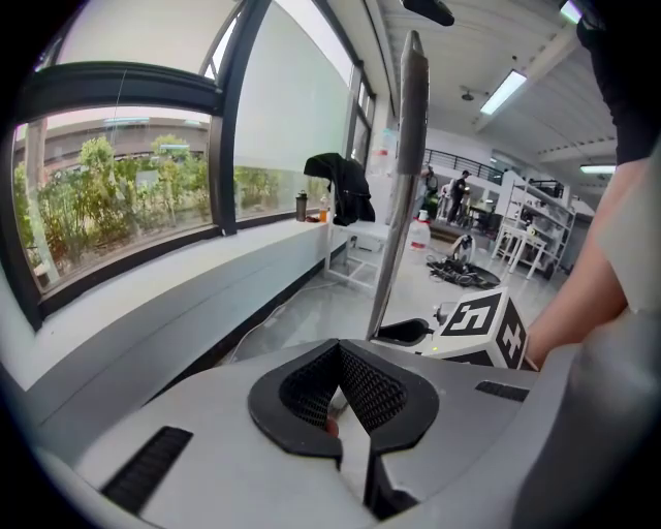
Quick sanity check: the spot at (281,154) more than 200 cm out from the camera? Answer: No
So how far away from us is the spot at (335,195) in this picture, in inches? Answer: 35.6 in
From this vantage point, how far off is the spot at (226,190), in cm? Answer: 60.5 cm
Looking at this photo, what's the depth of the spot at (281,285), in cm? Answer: 82.3 cm
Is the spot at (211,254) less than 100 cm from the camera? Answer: Yes
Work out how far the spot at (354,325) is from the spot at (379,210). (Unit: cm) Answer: 125.7 cm
